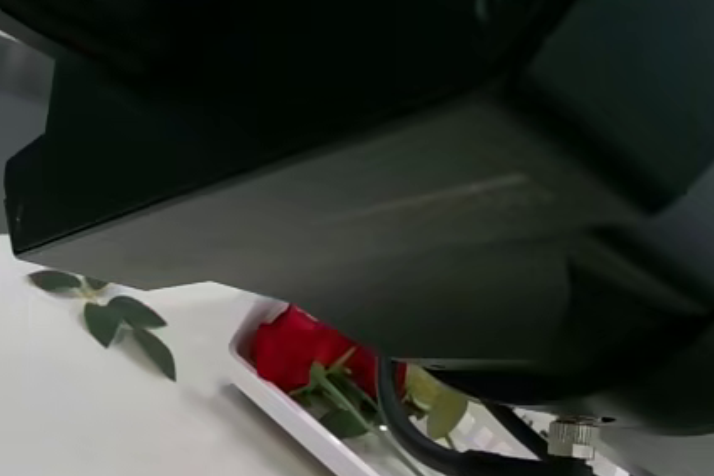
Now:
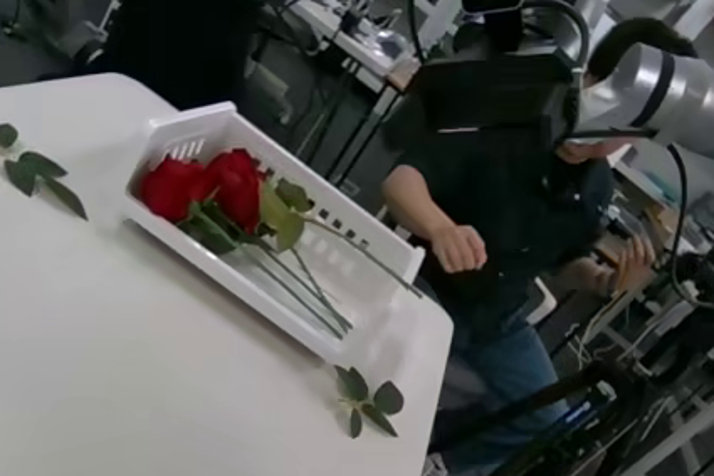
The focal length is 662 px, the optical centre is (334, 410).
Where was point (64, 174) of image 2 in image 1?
[162, 324]
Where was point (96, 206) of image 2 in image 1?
[190, 364]
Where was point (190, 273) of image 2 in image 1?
[302, 461]
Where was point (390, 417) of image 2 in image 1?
out of view
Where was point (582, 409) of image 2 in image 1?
out of view
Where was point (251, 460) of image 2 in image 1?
out of view
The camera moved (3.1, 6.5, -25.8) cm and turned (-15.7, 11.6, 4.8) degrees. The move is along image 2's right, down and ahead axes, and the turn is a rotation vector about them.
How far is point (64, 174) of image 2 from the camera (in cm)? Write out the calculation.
Match in image 1: (162, 324)
Lens distortion: small
Corrected for the turn = (162, 324) rotated by (15.7, -11.6, -4.8) degrees = (-29, 135)
Shift in x = -29 - 64 = -93 px
Pixels from centre = -29 - 334 = -363 px
Depth = (focal length * move right - pixels from centre * move ahead) / shift = (662 * 3.1 - (-363) * (-25.8)) / (-93) = (2052.2 - 9365.4) / (-93) = -7313.2 / (-93) = 78.6 cm
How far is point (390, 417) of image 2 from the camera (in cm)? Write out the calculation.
Match in image 1: out of view, so can't triangulate
Depth by eye ~ 85.1 cm
